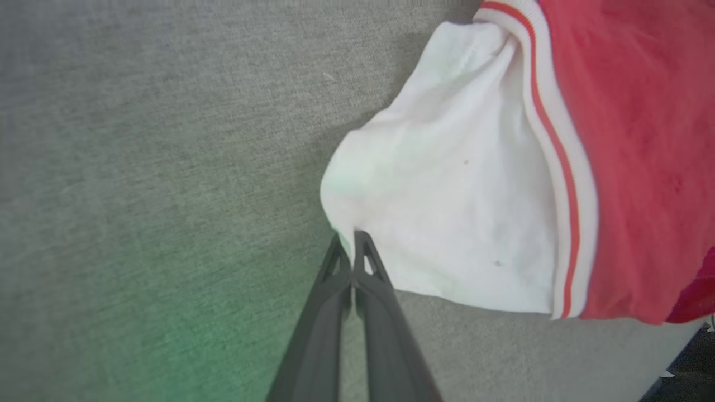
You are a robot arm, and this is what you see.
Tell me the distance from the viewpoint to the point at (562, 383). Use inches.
Looks like 6.4 in.
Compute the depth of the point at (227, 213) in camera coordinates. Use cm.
Approximately 11.1 cm.
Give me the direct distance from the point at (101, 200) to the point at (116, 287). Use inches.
About 1.3 in.
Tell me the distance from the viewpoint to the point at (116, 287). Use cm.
About 9.9 cm from the camera.
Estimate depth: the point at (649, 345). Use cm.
Roughly 19.2 cm from the viewpoint.
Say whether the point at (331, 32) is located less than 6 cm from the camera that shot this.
no
